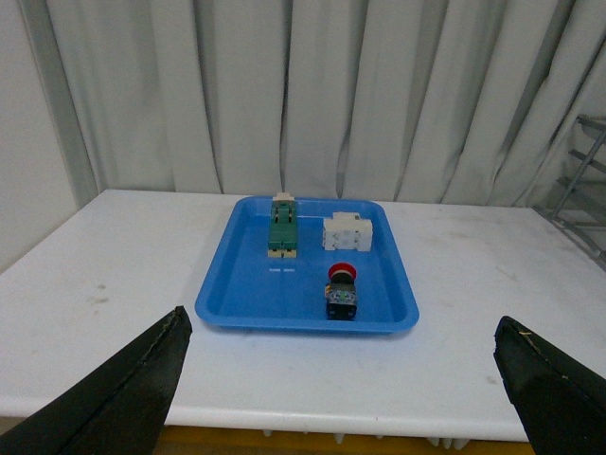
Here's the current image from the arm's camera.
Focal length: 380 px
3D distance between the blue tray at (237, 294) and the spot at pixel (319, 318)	0.118m
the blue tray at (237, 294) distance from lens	0.512m
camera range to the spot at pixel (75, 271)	0.542m
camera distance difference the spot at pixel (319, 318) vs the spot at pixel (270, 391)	0.092m
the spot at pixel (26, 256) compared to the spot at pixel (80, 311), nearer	the spot at pixel (80, 311)
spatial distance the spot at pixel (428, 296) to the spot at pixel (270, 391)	0.258m
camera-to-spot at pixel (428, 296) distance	0.520m
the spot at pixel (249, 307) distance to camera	0.490m
